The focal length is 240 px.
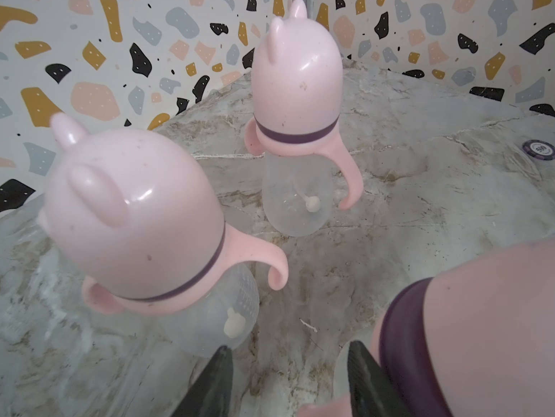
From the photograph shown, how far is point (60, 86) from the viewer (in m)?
0.344

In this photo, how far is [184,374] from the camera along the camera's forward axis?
0.206 metres

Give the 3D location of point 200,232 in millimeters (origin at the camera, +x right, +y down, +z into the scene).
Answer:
(-35, 10, 110)

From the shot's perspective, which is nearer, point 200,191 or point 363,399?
point 363,399

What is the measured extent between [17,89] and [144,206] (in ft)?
1.242

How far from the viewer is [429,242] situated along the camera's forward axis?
26.5 cm

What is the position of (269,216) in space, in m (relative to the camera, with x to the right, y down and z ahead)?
(-0.009, 0.009, 0.273)

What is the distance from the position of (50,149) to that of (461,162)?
59.0 centimetres

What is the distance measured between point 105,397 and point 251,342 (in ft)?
0.416

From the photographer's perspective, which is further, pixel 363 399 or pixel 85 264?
pixel 85 264

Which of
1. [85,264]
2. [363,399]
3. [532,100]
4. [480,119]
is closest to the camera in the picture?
[363,399]

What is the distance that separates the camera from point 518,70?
0.427 metres

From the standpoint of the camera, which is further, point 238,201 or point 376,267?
point 238,201

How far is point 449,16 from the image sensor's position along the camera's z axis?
1.465 ft

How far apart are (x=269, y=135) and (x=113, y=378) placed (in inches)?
9.25

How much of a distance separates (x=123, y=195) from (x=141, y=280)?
34mm

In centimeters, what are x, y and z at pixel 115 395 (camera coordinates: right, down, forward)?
(-13.6, 14.8, 20.1)

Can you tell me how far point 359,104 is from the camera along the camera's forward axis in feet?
1.447

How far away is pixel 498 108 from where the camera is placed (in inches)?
16.06

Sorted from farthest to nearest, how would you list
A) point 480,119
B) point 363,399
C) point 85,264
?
point 480,119 → point 85,264 → point 363,399

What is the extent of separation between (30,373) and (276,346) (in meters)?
0.222

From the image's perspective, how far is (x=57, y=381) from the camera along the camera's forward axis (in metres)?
0.210

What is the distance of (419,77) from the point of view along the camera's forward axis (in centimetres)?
52.8
